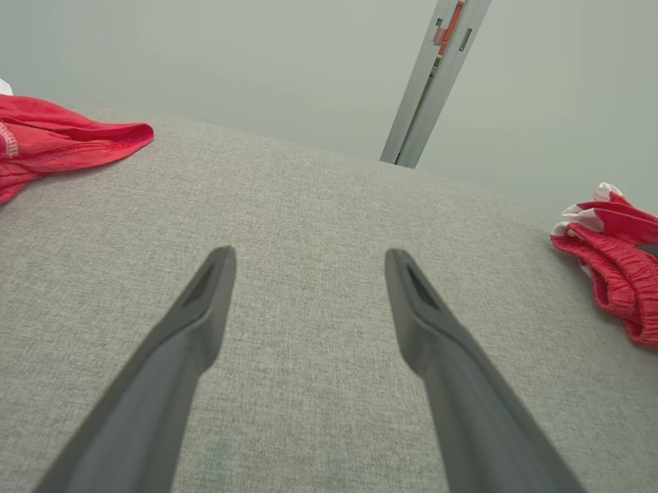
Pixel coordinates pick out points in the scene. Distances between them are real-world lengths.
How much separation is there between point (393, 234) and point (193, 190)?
15.9cm

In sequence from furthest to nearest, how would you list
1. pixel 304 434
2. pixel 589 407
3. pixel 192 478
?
1. pixel 589 407
2. pixel 304 434
3. pixel 192 478

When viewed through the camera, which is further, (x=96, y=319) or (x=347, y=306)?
(x=347, y=306)

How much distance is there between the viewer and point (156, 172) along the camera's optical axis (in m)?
0.29

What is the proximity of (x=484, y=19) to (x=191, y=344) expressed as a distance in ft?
2.32

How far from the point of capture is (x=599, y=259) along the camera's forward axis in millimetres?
295

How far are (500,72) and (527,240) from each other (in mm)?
437

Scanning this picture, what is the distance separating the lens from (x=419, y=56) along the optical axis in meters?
0.64

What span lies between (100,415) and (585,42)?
0.81 m

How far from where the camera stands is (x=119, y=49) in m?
0.61

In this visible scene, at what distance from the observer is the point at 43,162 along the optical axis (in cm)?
23.8

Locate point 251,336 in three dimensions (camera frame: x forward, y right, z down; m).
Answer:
(0.195, -0.041, 0.048)

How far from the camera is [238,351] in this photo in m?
0.19

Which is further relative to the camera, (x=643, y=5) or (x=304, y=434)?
(x=643, y=5)

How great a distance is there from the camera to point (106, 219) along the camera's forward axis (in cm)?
23.2

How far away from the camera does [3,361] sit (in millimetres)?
153

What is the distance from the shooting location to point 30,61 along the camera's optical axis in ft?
2.03

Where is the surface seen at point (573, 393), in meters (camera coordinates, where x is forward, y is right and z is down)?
(0.223, 0.141, 0.085)

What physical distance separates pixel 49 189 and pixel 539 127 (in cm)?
77.4

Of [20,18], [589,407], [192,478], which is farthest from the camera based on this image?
[20,18]

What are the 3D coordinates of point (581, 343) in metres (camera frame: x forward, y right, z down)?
(0.256, 0.166, 0.064)

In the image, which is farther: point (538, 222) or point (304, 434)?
point (538, 222)

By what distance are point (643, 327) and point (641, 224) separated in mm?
77
